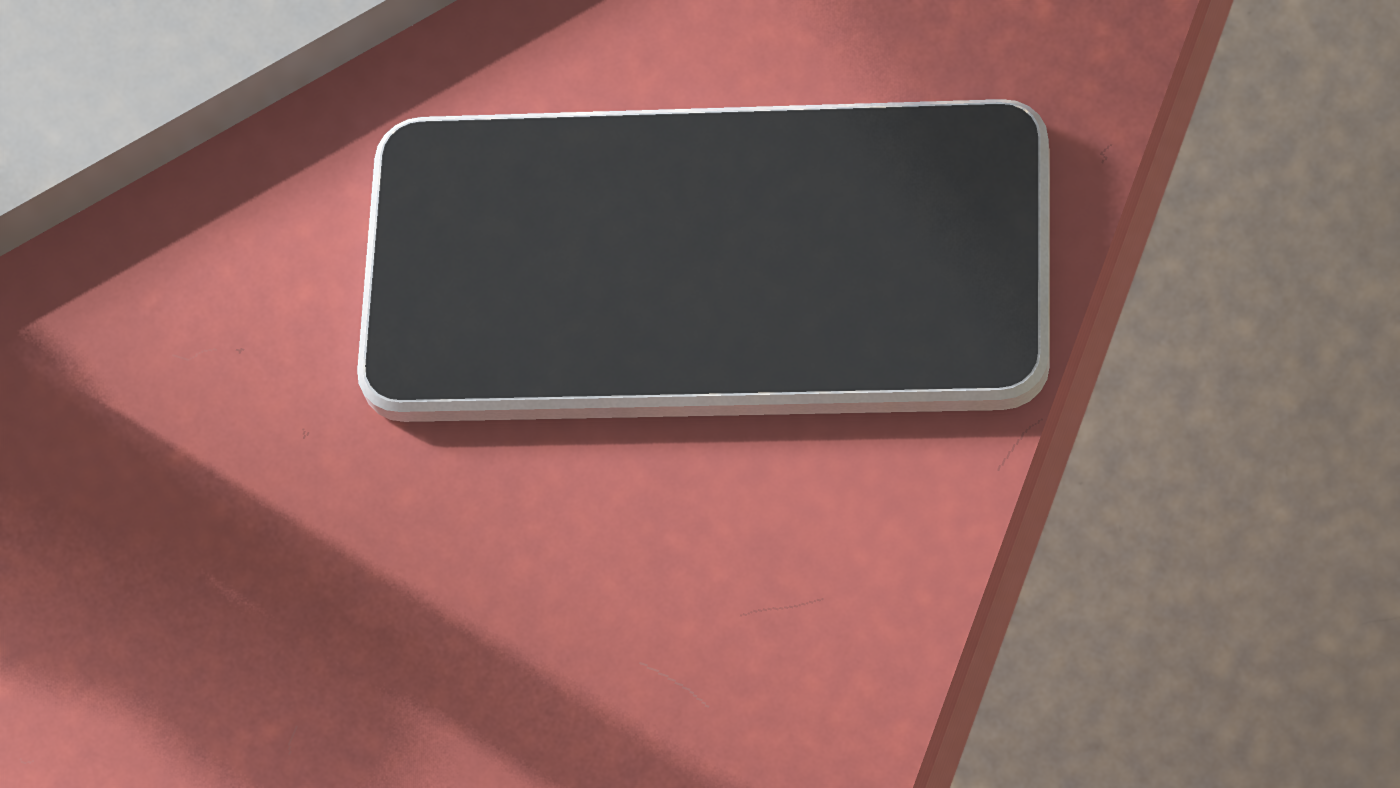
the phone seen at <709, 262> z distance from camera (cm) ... 78.6
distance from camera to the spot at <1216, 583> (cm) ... 162.5
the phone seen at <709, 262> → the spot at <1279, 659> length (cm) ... 86.7
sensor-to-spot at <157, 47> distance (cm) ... 81.9
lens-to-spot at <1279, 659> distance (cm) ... 160.7
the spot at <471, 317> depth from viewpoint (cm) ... 78.8
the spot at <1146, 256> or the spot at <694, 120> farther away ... spot at <1146, 256>
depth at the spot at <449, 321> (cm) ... 78.8
